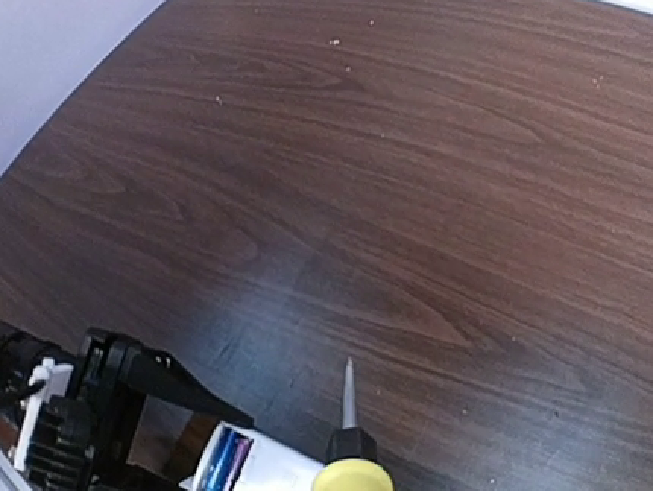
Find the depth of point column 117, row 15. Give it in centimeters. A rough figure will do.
73
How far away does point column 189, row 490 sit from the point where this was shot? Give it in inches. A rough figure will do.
11
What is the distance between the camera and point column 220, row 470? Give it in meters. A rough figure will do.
0.27
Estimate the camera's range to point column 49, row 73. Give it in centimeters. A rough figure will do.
66
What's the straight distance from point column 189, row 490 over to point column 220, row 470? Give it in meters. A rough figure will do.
0.03
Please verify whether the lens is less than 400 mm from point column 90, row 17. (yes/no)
No.
